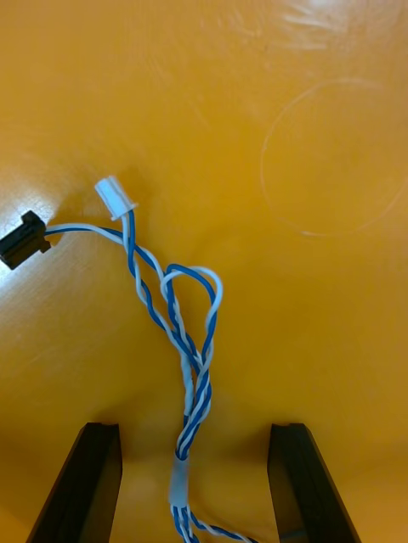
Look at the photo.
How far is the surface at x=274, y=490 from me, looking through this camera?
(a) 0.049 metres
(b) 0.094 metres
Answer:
b
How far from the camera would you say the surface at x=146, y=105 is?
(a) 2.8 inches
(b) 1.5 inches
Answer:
a
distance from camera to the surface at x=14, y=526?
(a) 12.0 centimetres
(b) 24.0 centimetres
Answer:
a
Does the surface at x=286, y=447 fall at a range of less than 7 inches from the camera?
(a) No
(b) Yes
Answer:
b
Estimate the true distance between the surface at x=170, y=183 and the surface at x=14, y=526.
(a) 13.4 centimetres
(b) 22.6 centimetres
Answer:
a
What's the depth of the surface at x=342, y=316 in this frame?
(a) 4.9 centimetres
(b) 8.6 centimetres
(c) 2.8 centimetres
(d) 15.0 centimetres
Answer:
b
